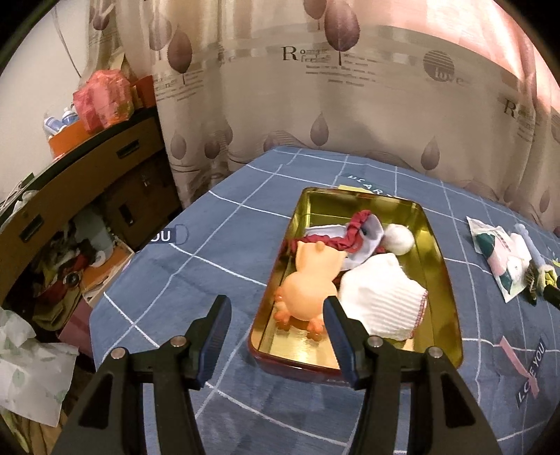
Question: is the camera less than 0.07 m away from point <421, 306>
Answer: No.

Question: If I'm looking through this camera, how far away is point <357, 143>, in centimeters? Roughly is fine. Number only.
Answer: 46

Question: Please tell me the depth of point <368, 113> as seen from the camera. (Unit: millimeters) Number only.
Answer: 393

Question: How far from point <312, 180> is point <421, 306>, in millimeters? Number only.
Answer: 326

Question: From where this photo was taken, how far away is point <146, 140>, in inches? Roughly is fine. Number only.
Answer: 24

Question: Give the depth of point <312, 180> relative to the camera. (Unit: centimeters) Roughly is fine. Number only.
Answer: 41

